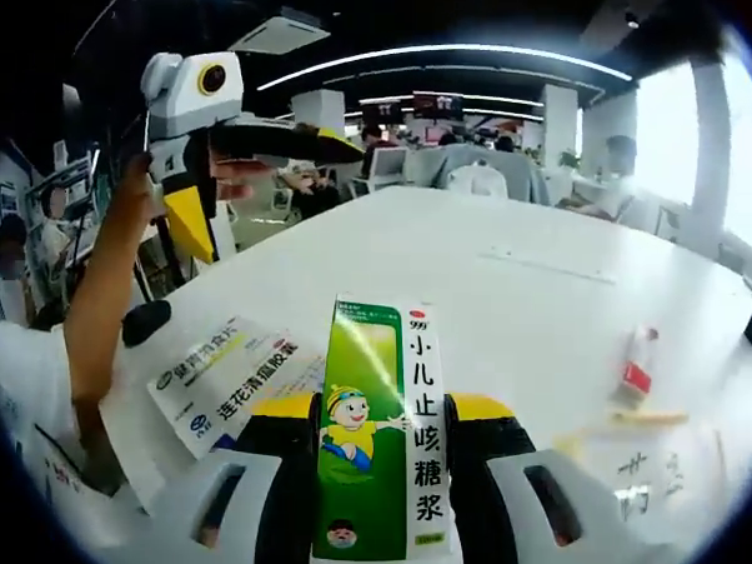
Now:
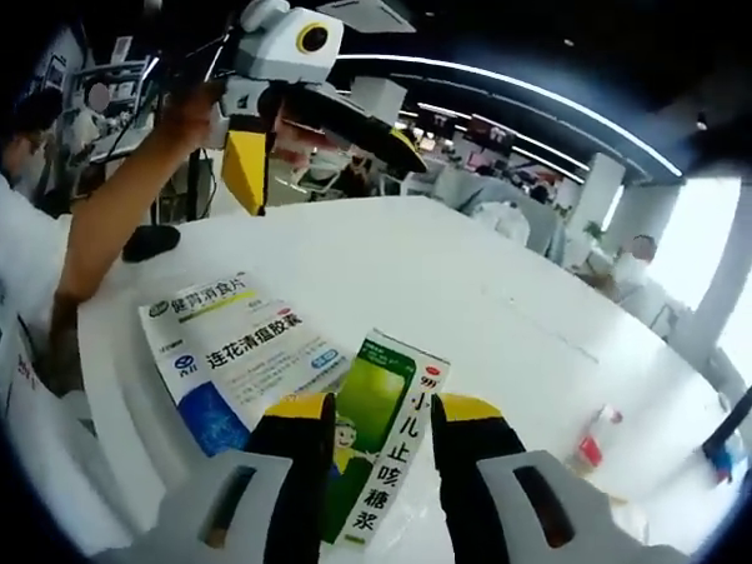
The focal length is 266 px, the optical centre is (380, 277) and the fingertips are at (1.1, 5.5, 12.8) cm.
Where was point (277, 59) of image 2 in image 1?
[187, 111]
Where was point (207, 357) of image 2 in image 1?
[218, 410]
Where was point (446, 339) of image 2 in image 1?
[452, 312]
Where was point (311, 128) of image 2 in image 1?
[244, 159]
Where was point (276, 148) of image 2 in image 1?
[220, 191]
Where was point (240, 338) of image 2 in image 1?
[244, 382]
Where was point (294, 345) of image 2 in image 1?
[296, 372]
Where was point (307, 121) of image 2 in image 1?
[239, 155]
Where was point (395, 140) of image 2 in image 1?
[327, 140]
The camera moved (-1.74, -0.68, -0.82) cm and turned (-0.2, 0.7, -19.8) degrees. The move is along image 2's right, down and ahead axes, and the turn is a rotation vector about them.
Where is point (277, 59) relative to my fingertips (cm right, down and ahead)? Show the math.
Same point in image 1: (187, 111)
Lens distortion: too large to triangulate
Estimated depth ≈ 13.4 cm
Right of the camera ≈ -7.5 cm
Down from the camera ≈ -15.9 cm
From the fingertips = (right, down, depth) - fingertips = (-7.5, -15.9, 13.4) - (1.1, 5.5, 12.8) = (-8.6, -21.4, 0.6) cm
Between the fingers? no
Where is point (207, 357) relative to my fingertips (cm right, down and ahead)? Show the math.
Same point in image 1: (218, 410)
Lens distortion: too large to triangulate
Estimated depth ≈ 13.8 cm
Right of the camera ≈ -11.1 cm
Down from the camera ≈ 5.1 cm
From the fingertips = (right, down, depth) - fingertips = (-11.1, 5.1, 13.8) - (1.1, 5.5, 12.8) = (-12.2, -0.4, 1.0) cm
Between the fingers? no
